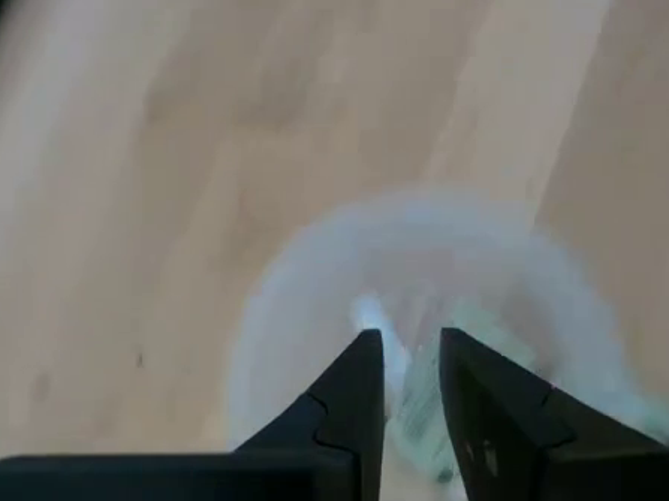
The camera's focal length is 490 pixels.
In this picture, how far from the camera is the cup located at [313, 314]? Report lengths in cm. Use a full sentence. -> The z-distance from the camera to the cup located at [313, 314] is 20.1 centimeters.
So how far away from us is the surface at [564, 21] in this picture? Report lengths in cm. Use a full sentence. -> Along the camera's viewing axis, the surface at [564, 21] is 20.1 centimeters out.
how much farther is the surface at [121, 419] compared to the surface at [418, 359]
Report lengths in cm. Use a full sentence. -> The depth of the surface at [121, 419] exceeds that of the surface at [418, 359] by 3.1 centimeters.
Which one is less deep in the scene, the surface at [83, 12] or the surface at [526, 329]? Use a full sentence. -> Between the surface at [83, 12] and the surface at [526, 329], the one closer to the camera is the surface at [526, 329].
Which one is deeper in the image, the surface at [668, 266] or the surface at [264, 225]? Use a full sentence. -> Of the pair the surface at [264, 225] and the surface at [668, 266], the one farther out is the surface at [264, 225].
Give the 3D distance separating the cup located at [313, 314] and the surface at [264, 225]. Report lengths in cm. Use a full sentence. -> Going straight from the cup located at [313, 314] to the surface at [264, 225] covers 4.7 centimeters.
